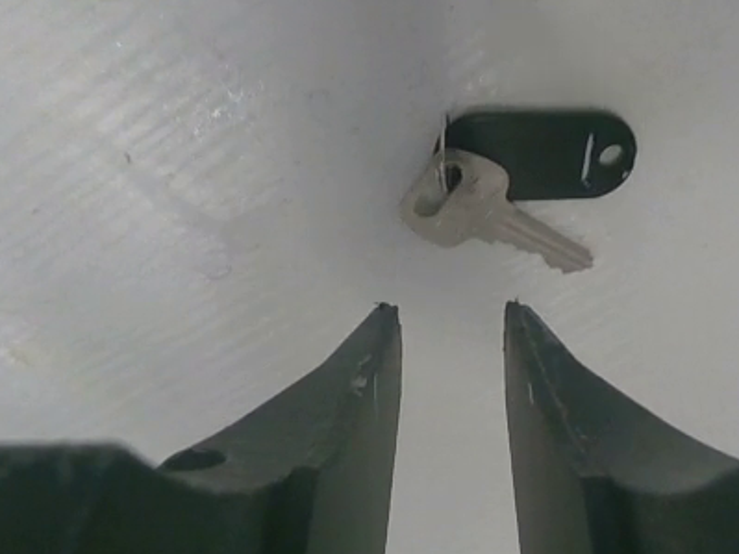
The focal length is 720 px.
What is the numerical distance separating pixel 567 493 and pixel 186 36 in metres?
0.12

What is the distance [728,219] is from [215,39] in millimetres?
134

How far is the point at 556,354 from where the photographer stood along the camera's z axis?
11.2 centimetres

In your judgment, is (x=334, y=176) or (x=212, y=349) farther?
(x=212, y=349)

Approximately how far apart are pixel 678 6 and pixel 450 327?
9.5 cm

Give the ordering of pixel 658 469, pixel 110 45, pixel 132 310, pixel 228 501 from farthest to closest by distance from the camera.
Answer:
pixel 132 310, pixel 110 45, pixel 658 469, pixel 228 501

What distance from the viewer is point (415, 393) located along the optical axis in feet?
0.65

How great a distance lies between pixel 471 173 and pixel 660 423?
0.09 meters

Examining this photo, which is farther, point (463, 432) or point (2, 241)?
point (463, 432)

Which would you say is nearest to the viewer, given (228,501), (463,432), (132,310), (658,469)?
(228,501)

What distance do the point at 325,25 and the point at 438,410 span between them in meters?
0.11

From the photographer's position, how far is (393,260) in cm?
17.8

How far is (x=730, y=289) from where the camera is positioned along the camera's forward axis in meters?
0.19

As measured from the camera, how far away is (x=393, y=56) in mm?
154

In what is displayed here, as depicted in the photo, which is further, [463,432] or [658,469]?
[463,432]

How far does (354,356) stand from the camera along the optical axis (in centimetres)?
11.4

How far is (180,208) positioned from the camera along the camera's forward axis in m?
0.17

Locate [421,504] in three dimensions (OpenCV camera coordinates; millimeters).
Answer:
(16, 68, 219)

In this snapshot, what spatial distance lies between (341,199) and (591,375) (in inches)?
3.29

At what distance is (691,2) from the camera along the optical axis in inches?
5.96

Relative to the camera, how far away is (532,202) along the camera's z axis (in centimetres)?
17.3

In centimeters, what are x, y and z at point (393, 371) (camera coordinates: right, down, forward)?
(0.4, 1.6, 12.7)

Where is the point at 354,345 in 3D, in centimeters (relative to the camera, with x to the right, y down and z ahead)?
(-0.2, 1.1, 12.0)
